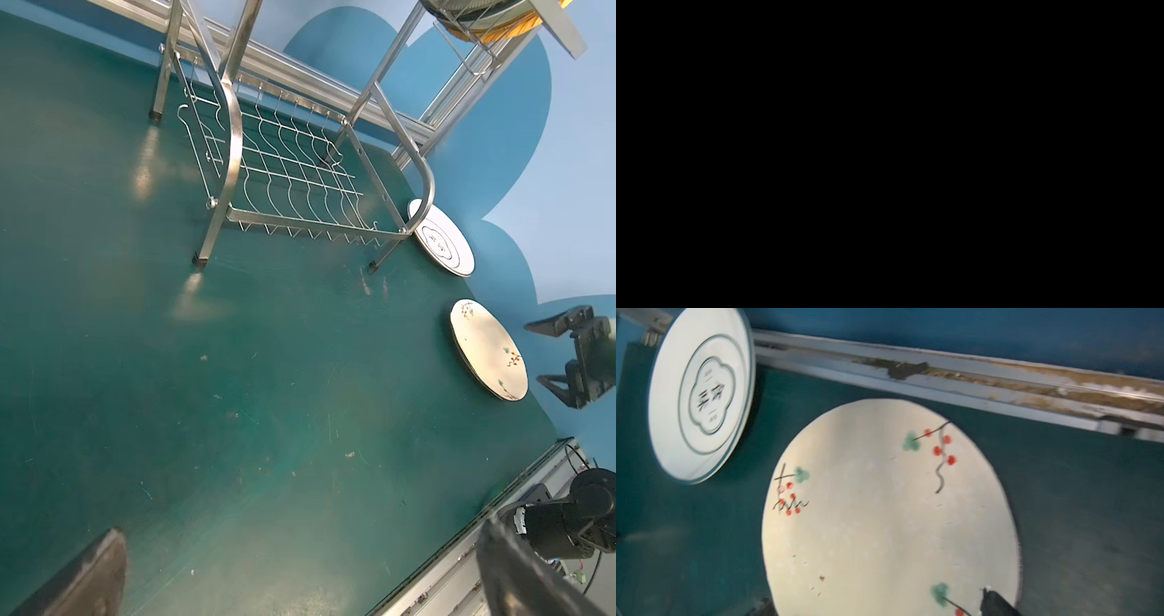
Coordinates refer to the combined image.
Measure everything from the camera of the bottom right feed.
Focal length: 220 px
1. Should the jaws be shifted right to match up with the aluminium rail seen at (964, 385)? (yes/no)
Yes.
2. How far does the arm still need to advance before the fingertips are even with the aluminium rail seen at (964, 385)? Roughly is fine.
0.11 m.
